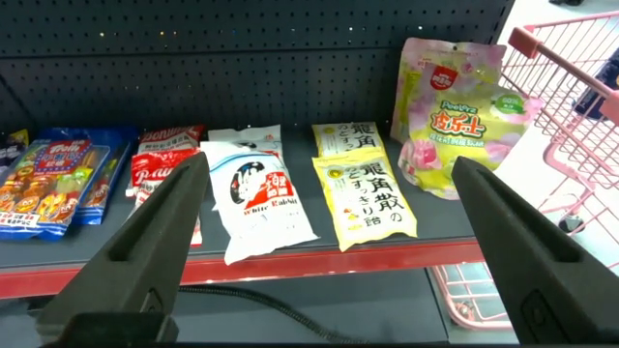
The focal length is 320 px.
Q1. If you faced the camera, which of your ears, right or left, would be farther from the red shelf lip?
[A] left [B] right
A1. [A]

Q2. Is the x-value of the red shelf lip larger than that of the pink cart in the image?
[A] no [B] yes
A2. [A]

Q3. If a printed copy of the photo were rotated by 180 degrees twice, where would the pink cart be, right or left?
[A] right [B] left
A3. [A]

